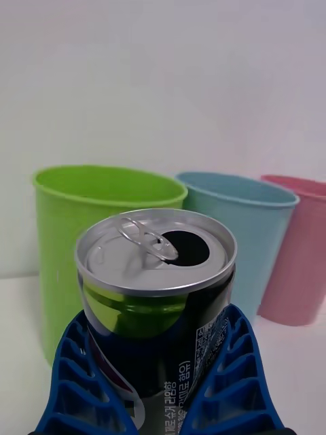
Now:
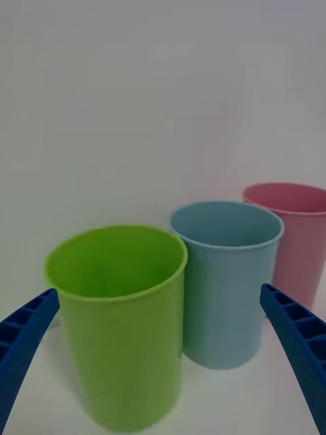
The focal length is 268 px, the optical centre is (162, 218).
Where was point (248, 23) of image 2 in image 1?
[296, 13]
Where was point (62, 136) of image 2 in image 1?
[86, 77]
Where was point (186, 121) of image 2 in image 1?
[214, 97]
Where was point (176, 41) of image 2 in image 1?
[220, 13]
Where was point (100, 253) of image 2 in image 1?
[95, 195]
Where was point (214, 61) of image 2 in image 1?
[255, 44]
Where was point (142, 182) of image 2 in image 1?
[157, 148]
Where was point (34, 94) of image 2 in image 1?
[68, 26]
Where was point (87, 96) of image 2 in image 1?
[119, 44]
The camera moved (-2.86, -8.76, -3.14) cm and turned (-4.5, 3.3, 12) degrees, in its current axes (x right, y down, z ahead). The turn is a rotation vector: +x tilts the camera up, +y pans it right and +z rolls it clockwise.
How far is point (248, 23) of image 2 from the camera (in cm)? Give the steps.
Match in image 1: (296, 13)
Lens distortion: small
Corrected for the turn = (296, 13) rotated by (4.5, -3.3, -12) degrees = (237, -41)
Disparity in y = -41 - 23 = -64 px
Pixels from centre = -41 - 218 = -259 px
Depth = (focal length · move down - pixels from centre · move ahead) / disparity = (268 · (-8.76) - (-259) · (-3.14)) / (-64) = (-2347.68 - 813.26) / (-64) = -3160.94 / (-64) = 49.4 cm
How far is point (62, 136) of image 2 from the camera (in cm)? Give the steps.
Match in image 1: (86, 77)
Lens distortion: small
Corrected for the turn = (86, 77) rotated by (4.5, -3.3, -12) degrees = (33, 68)
Disparity in y = 68 - 136 = -68 px
Pixels from centre = 68 - 218 = -150 px
Depth = (focal length · move down - pixels from centre · move ahead) / disparity = (268 · (-8.76) - (-150) · (-3.14)) / (-68) = (-2347.68 - 471) / (-68) = -2818.68 / (-68) = 41.5 cm
